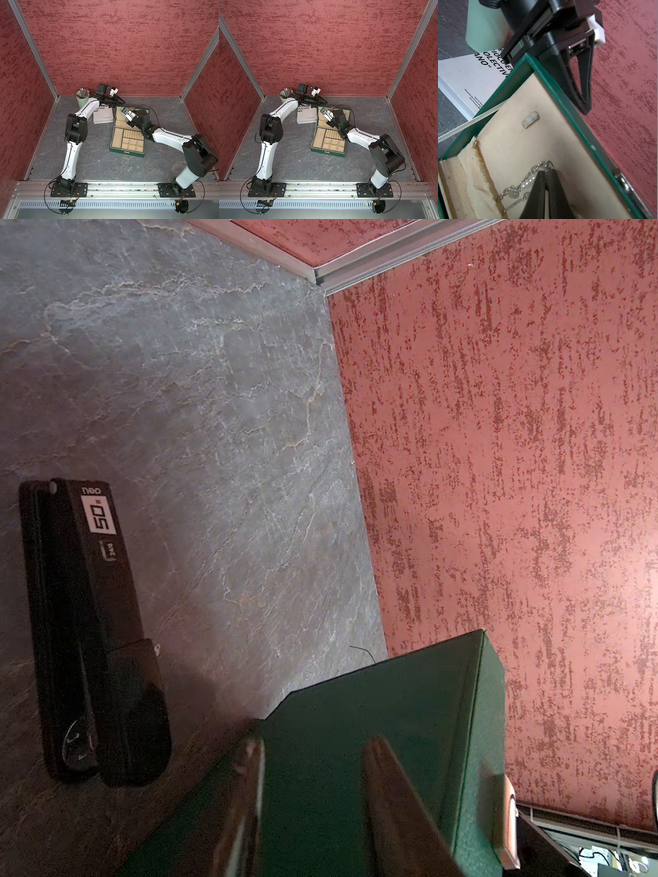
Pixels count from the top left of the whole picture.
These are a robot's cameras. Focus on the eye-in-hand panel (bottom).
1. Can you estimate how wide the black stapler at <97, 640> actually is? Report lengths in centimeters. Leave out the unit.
5.8
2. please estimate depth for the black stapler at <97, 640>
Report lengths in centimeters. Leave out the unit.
17.6
